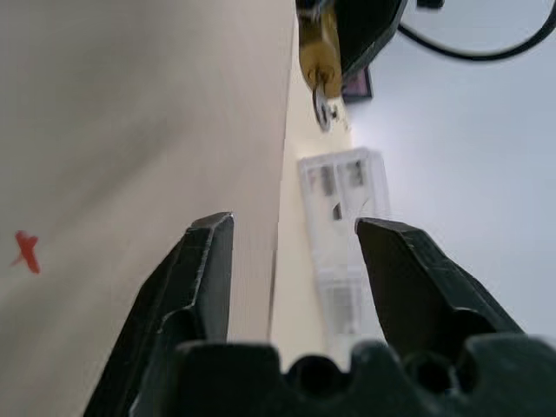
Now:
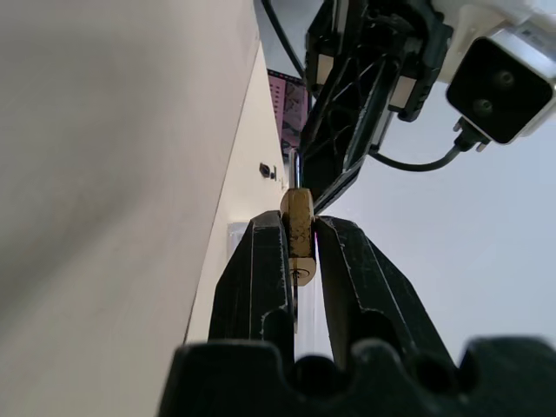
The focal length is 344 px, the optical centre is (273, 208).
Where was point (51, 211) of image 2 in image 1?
[125, 148]
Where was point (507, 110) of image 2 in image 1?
out of view
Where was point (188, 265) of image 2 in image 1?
[263, 201]
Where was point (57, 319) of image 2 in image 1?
[152, 243]
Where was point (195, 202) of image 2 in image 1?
[258, 140]
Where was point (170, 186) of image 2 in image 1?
[230, 124]
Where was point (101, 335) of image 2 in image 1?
hidden
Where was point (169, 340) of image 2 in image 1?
[259, 269]
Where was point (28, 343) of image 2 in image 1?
[133, 262]
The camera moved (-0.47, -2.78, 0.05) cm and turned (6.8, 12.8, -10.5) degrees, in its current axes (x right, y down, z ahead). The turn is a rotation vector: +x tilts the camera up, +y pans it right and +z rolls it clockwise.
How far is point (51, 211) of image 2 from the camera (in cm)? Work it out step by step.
Match in image 1: (125, 148)
Lens distortion: small
Corrected for the turn = (125, 148) rotated by (-6.8, -12.8, 10.5) degrees = (39, 148)
Disparity in y = 148 − 211 = -63 px
Pixels from centre = 148 − 208 = -60 px
Depth = (focal length × move down − pixels from centre × move ahead) ÷ disparity = (344 × (-2.78) − (-60) × 0.05) ÷ (-63) = (-956.32 − (-3)) ÷ (-63) = -953.32 ÷ (-63) = 15.1 cm
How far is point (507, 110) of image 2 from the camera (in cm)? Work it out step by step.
Match in image 1: out of view, so can't triangulate
Depth ≈ 14.9 cm
